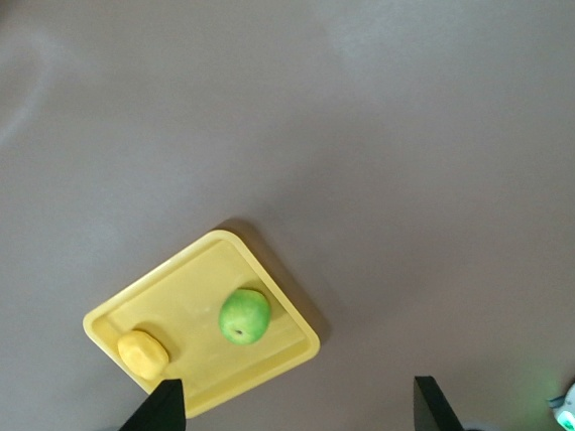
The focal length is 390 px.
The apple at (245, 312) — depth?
Its depth is about 0.579m.
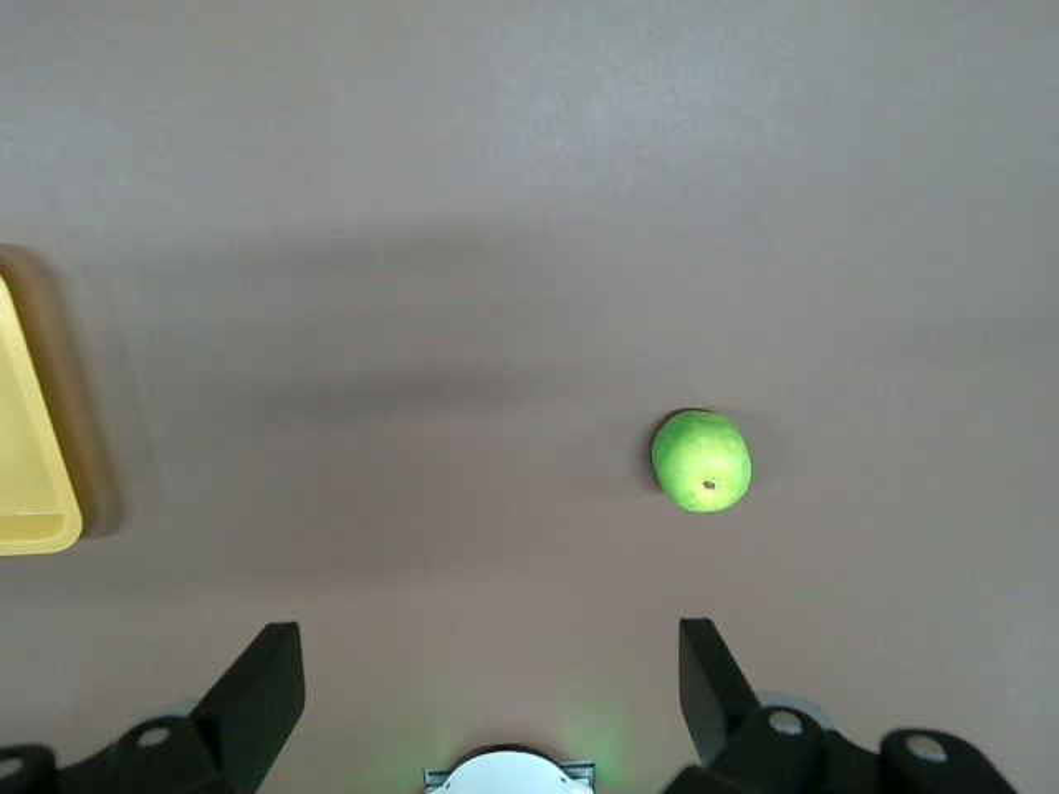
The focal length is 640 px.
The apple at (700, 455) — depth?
Its depth is about 0.500m.
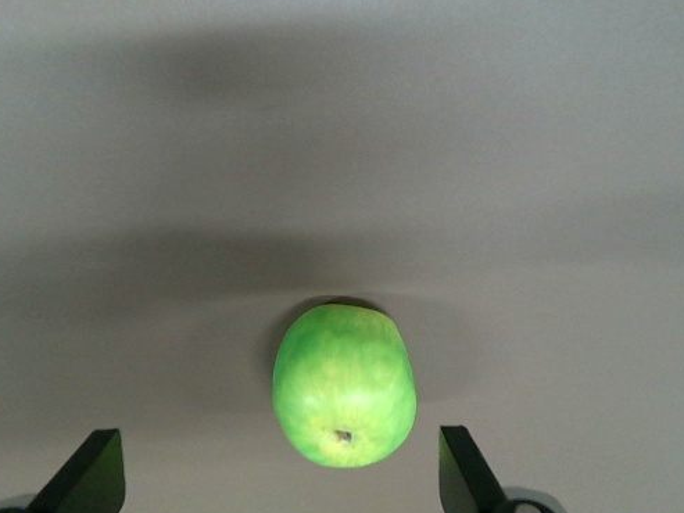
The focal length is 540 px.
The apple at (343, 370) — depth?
Its depth is about 0.262m.
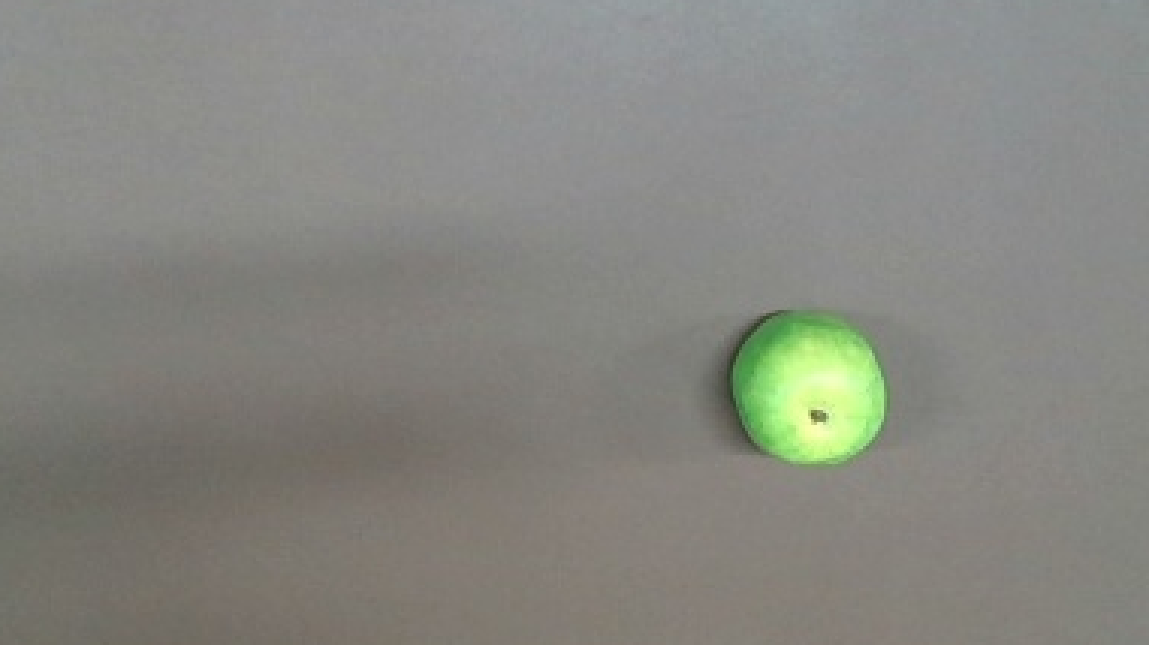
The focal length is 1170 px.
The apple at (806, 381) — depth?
Its depth is about 0.589m.
